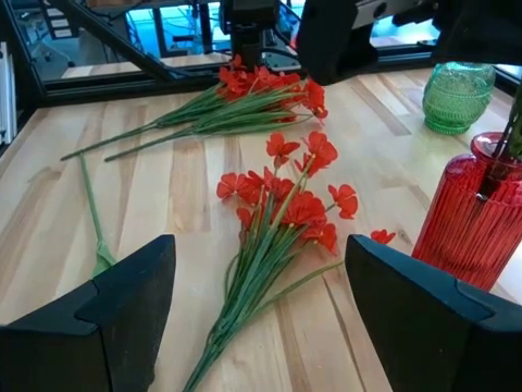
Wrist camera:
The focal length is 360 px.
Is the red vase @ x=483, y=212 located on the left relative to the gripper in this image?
nope
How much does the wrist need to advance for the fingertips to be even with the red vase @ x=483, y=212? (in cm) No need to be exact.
8 cm.
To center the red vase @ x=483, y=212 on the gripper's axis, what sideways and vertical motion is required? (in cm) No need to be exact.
Right 13 cm, down 2 cm.
